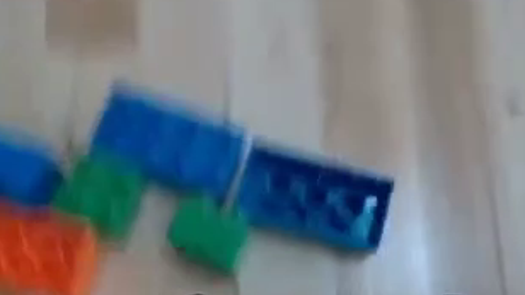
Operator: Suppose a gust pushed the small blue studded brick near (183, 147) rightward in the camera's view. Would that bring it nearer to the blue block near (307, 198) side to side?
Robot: yes
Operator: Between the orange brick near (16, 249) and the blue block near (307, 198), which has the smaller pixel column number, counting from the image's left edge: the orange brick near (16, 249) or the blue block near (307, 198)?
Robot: the orange brick
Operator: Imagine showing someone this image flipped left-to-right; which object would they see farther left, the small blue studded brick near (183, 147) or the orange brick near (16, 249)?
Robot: the small blue studded brick
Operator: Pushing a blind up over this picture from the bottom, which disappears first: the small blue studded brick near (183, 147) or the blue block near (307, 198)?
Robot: the blue block
